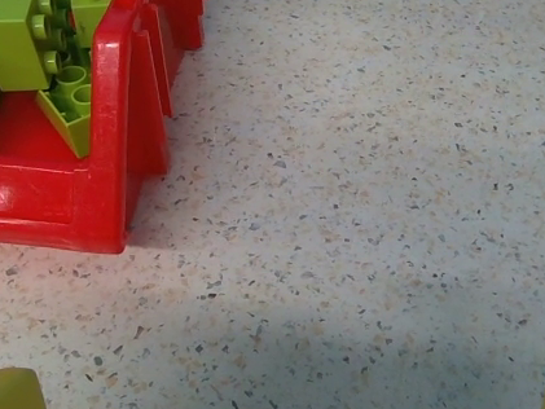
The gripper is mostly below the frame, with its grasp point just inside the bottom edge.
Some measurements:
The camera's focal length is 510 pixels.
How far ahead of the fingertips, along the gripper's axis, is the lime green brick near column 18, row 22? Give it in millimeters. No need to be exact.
That'd be 126 mm.
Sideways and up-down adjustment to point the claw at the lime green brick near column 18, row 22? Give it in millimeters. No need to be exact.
99 mm left and 51 mm up to line up with the lime green brick near column 18, row 22.
